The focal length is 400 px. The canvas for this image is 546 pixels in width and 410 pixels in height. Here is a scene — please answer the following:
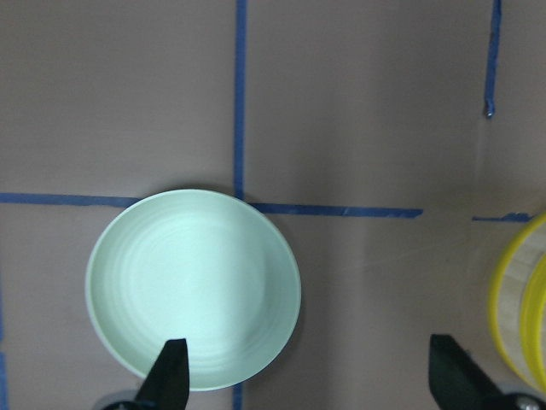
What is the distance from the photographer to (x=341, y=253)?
17.05 inches

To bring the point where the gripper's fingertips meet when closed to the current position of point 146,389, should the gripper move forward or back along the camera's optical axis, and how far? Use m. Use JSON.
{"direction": "back", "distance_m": 0.047}

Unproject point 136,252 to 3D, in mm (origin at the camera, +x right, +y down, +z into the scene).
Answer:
(-144, 47, 410)

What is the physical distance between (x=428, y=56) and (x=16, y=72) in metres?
0.42

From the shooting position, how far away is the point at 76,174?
415 millimetres

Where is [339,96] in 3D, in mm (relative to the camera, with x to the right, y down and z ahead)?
(67, -115, 412)

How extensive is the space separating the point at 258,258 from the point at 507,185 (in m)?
0.28

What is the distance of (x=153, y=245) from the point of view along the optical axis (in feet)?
1.35

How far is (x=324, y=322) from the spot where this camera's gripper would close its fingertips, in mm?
296

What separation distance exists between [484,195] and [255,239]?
254 mm

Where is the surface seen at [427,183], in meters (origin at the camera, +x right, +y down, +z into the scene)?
(0.165, -0.025, 0.427)

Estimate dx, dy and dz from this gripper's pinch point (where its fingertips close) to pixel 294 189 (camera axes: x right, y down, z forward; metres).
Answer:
(0.008, -0.076, 0.261)

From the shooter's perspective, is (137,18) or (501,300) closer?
(137,18)

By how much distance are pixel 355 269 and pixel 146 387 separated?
0.35 meters

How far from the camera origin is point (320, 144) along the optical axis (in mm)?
418

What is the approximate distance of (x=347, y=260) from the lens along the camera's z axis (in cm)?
43.5

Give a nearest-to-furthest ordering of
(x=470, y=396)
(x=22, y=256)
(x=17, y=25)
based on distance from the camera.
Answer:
1. (x=470, y=396)
2. (x=17, y=25)
3. (x=22, y=256)

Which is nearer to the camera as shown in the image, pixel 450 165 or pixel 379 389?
pixel 450 165

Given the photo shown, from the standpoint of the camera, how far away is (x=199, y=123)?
412mm

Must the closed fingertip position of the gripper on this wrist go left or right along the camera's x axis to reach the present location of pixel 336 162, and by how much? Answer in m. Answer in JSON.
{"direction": "right", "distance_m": 0.053}

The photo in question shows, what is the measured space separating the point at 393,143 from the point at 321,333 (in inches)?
8.81

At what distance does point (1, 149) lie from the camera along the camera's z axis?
16.09 inches

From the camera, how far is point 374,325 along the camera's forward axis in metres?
0.45

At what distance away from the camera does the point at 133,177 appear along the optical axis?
0.42 m

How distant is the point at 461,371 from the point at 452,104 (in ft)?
1.18

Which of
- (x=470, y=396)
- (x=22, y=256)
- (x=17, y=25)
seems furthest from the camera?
(x=22, y=256)
